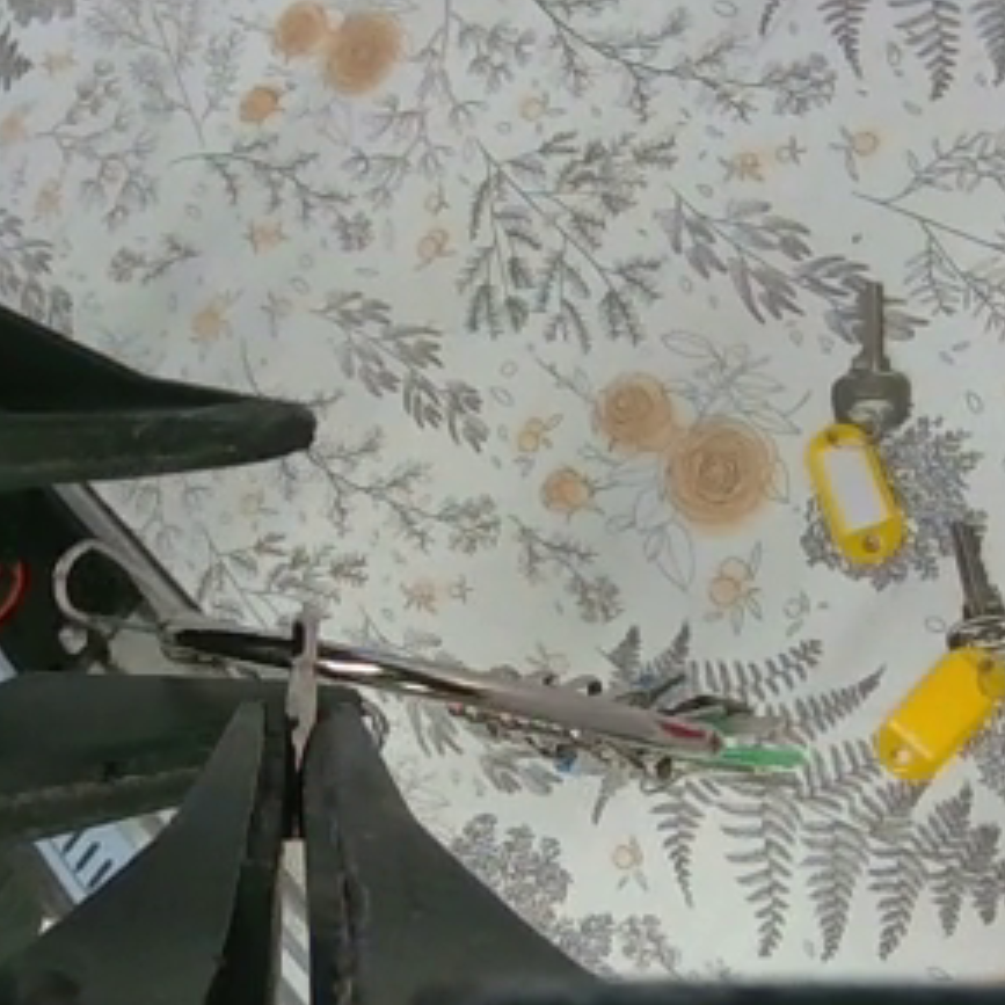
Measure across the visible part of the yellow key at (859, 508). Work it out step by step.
True size ≈ 5.0 cm
Edge pixels: (826, 428), (883, 563)
Size in pixels = sqrt((883 - 826)^2 + (563 - 428)^2) = 147 px
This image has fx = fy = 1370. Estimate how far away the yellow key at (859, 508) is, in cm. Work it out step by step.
Distance = focal length * true size / size in pixels = 1370 * 5.0 / 147 = 46.6 cm
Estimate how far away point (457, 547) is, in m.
0.537
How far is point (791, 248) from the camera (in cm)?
48.8
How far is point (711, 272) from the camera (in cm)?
50.3
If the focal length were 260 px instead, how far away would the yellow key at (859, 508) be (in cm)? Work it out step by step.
Distance = focal length * true size / size in pixels = 260 * 5.0 / 147 = 8.8 cm
